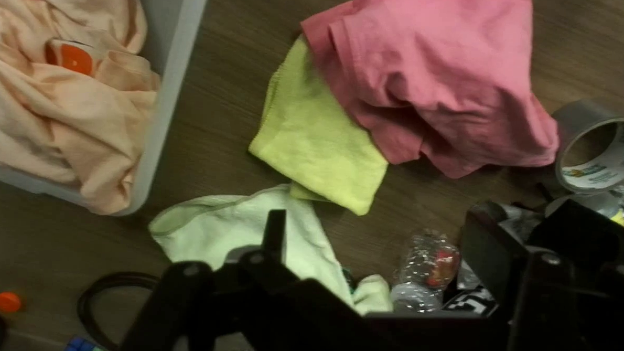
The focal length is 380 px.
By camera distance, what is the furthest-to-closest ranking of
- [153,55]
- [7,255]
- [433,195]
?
[7,255]
[433,195]
[153,55]

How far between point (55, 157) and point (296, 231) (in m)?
0.277

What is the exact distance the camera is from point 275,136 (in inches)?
16.77

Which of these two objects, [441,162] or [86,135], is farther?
[441,162]

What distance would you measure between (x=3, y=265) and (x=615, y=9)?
825mm

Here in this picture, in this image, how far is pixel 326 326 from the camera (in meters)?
0.084

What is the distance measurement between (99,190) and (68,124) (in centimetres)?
6.4

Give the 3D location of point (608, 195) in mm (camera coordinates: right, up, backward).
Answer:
(316, -21, -417)

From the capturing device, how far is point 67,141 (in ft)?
1.099

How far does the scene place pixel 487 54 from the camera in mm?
302

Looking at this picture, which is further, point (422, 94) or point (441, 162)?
point (441, 162)

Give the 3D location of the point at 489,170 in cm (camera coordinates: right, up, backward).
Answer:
(20.6, 0.6, -45.1)

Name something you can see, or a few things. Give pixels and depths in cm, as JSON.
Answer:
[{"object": "silver tape roll", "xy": [576, 122], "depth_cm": 38.7}, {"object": "peach-orange cloth", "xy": [63, 107], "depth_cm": 32.9}]

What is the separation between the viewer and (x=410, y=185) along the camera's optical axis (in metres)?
0.467

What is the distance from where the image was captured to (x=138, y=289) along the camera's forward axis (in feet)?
1.911

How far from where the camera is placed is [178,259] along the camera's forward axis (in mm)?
500

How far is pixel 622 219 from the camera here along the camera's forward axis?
414 millimetres

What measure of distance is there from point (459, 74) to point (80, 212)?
492mm
